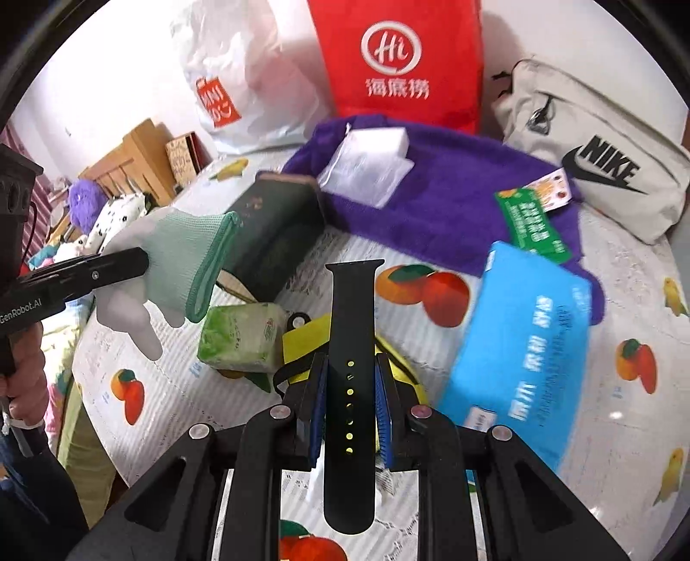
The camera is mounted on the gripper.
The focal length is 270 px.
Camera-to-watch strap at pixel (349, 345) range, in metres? 0.117 m
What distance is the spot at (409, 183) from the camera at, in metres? 0.292 m
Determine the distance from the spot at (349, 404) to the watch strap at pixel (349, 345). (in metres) 0.027 m
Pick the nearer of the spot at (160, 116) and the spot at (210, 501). The spot at (210, 501)
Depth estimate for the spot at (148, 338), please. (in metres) 0.140 m
